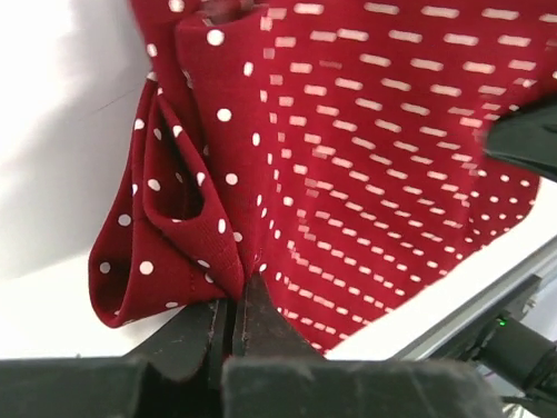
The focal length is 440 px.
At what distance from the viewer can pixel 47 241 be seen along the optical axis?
0.466ft

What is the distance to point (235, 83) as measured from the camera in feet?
0.384

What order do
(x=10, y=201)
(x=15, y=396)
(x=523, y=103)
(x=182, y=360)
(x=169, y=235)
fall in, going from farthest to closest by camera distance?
1. (x=523, y=103)
2. (x=10, y=201)
3. (x=169, y=235)
4. (x=182, y=360)
5. (x=15, y=396)

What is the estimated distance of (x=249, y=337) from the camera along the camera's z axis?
0.085 meters

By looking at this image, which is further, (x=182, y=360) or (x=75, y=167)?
(x=75, y=167)

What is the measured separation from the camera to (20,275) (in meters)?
0.141

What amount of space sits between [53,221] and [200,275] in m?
0.064

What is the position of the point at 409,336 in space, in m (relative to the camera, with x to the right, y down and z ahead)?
(0.115, 0.112, 0.382)

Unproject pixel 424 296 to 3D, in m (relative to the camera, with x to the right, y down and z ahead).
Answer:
(0.120, 0.072, 0.361)

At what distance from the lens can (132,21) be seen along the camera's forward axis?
0.131 metres

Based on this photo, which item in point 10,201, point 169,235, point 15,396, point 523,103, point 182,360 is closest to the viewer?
point 15,396

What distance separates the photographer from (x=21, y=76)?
0.388ft

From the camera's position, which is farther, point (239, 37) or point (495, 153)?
point (495, 153)

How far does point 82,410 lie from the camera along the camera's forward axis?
0.099 feet

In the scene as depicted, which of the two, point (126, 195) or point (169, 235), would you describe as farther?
point (126, 195)

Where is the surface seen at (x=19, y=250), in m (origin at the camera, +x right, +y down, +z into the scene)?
(-0.085, 0.014, 0.137)

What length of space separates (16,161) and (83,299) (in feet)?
0.195

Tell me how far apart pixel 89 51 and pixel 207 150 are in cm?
4.6

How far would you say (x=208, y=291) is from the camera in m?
0.111

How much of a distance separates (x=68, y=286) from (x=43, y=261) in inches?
0.56

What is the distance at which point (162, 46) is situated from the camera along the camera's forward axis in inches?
4.62

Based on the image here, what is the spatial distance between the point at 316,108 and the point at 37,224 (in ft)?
0.345
